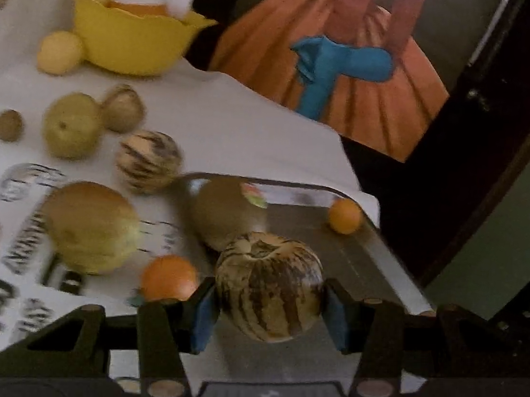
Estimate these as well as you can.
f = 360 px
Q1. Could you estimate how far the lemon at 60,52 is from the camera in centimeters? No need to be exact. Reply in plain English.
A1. Looks like 34 cm.

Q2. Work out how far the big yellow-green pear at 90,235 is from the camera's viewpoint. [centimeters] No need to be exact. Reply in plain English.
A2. It's 17 cm away.

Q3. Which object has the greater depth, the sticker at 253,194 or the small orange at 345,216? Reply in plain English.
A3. The small orange, I'd say.

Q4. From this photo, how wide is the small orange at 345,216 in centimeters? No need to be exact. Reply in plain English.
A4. Probably around 3 cm.

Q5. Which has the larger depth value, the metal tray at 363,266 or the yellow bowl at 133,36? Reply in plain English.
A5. The yellow bowl sits farther back.

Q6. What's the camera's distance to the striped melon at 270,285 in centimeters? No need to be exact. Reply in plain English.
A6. The depth is 13 cm.

